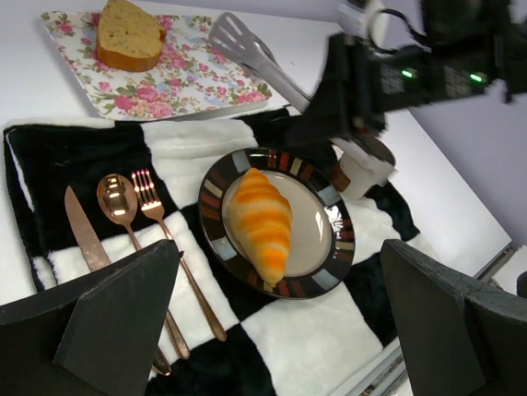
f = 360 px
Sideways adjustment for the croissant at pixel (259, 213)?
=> Left: 1.2 inches
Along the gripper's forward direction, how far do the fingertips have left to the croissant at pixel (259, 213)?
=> 6.9 inches
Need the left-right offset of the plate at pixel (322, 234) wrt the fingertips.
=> Right: 2.0 inches
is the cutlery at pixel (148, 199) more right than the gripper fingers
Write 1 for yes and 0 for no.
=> 0
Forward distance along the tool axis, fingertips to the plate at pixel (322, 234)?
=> 8.1 inches
